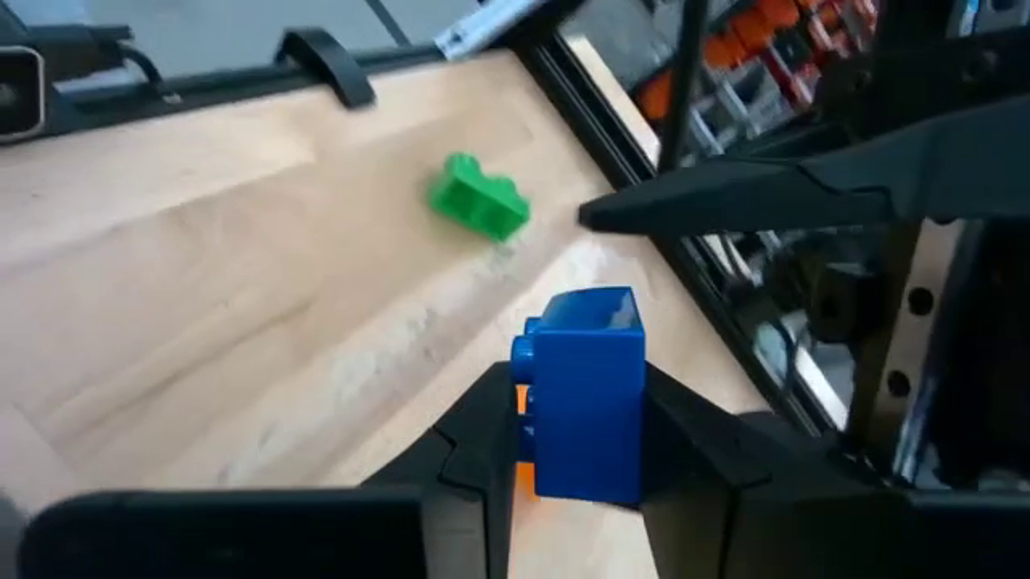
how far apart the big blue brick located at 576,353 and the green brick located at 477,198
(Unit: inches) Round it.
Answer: About 11 inches
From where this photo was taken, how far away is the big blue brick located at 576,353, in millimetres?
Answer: About 90 millimetres
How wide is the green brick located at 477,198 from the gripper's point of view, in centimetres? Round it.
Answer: About 4 centimetres
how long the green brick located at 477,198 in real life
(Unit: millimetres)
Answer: About 64 millimetres
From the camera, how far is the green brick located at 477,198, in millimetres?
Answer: About 345 millimetres
